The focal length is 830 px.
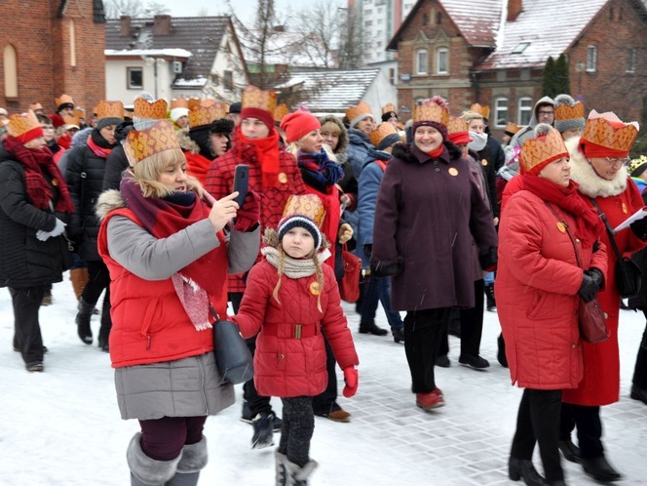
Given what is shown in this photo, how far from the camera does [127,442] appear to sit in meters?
5.34

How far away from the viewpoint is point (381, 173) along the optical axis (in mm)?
7637

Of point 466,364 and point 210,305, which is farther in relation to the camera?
point 466,364

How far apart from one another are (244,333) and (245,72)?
75.4ft

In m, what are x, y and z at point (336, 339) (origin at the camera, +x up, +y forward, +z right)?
(-0.55, 4.75, 0.08)

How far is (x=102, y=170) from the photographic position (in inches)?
303

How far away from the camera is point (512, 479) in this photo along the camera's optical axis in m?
4.84

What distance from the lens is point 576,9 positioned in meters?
50.8

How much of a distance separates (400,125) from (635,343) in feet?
24.0

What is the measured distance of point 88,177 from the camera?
770cm

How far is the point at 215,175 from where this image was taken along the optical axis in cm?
520

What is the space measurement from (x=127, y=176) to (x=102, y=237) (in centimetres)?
30

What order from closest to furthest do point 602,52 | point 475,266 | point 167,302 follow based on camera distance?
1. point 167,302
2. point 475,266
3. point 602,52

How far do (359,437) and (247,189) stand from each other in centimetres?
249

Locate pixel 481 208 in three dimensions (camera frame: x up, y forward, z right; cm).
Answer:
(27, 638, 121)

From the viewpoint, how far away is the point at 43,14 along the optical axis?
3209cm

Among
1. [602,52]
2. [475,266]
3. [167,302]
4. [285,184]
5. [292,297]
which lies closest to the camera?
[167,302]

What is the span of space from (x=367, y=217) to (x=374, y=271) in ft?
5.89

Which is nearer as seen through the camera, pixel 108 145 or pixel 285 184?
pixel 285 184

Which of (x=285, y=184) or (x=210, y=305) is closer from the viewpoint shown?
(x=210, y=305)

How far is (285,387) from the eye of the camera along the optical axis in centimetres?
454

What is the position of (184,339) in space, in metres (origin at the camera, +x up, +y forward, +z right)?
(-0.42, 3.62, -0.61)

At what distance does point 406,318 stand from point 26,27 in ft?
96.5
